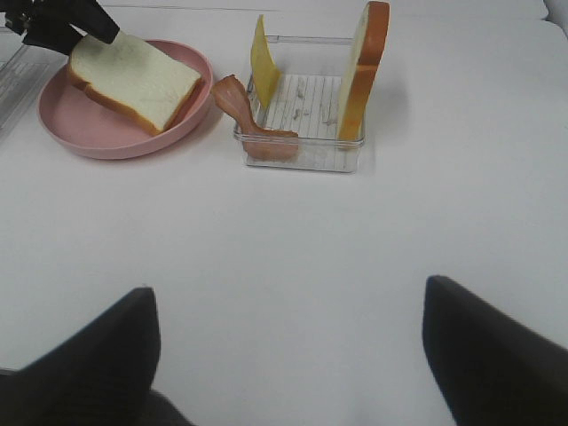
point (x=444, y=90) rearward offset from point (x=209, y=209) (mm) = 104
point (x=467, y=138) rearward offset from point (x=500, y=355) (mm) = 405
point (x=106, y=146) rearward offset from point (x=447, y=291) (mm) = 387
depth to point (x=551, y=364) (mm) = 75
